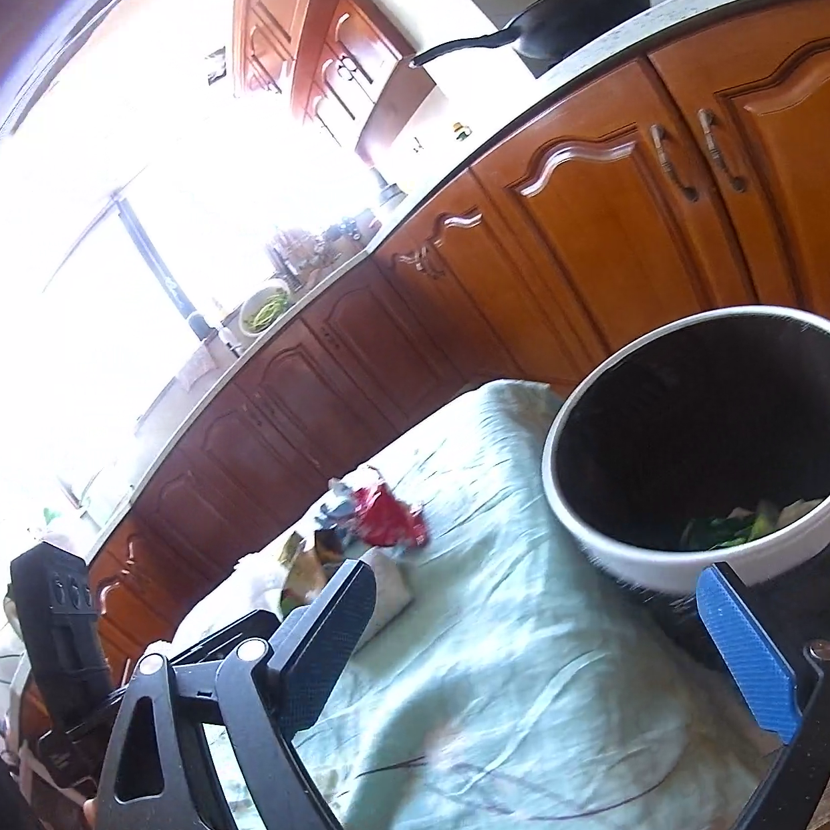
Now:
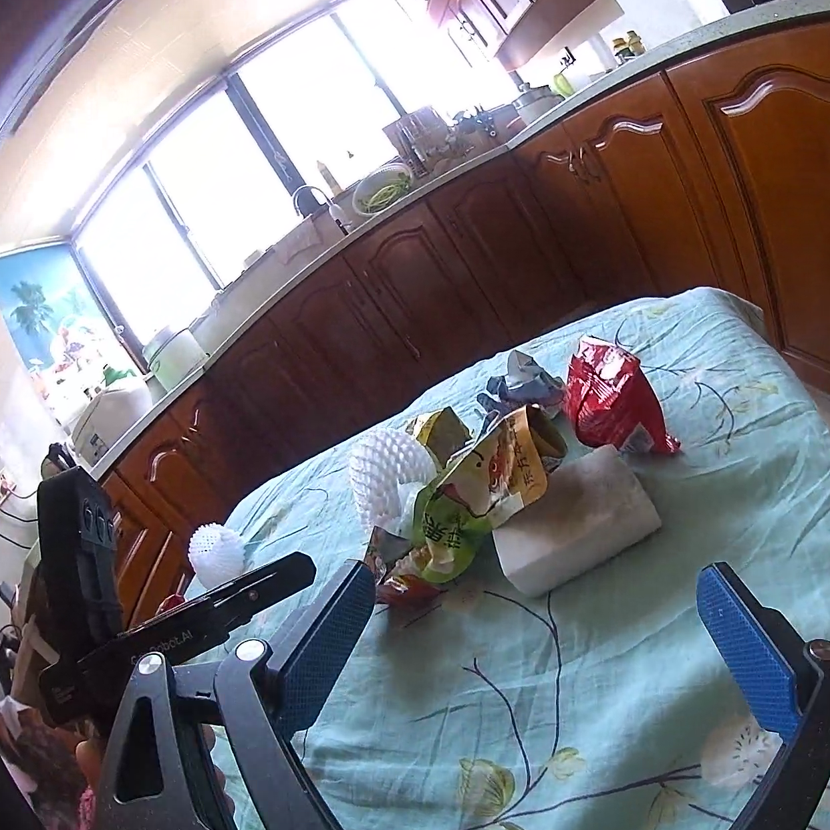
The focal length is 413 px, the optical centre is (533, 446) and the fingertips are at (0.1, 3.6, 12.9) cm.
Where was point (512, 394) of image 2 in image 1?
[333, 514]
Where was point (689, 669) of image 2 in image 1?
[415, 692]
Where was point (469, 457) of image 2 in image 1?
[292, 569]
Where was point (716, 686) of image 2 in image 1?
[427, 701]
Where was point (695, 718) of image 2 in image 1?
[416, 724]
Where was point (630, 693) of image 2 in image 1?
[387, 710]
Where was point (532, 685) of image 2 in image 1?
[344, 714]
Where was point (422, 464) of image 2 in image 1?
[279, 574]
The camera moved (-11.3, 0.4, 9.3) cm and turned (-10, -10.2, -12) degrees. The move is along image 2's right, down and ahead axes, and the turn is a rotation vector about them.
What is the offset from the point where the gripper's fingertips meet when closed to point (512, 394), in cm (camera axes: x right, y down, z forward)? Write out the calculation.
In image 1: (333, 514)
Lens distortion: too large to triangulate
Depth ≈ 29.8 cm
Right of the camera = (x - centre x) · depth / focal length = (512 - 533) · 29.8 / 413 = -1.5 cm
Down from the camera = (y - centre y) · depth / focal length = (394 - 446) · 29.8 / 413 = -3.8 cm
Offset = (right, down, depth) - fingertips = (-1.5, -3.8, 29.8) - (0.1, 3.6, 12.9) = (-1.6, -7.4, 16.9) cm
Is that point where the fingertips would close? no
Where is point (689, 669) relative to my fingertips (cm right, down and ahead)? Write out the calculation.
In image 1: (415, 692)
Lens distortion: too large to triangulate
Depth ≈ 13.1 cm
Right of the camera ≈ 5.9 cm
Down from the camera ≈ 8.4 cm
Offset = (right, down, depth) - fingertips = (5.9, 8.4, 13.1) - (0.1, 3.6, 12.9) = (5.8, 4.8, 0.2) cm
Is that point where the fingertips would close? no
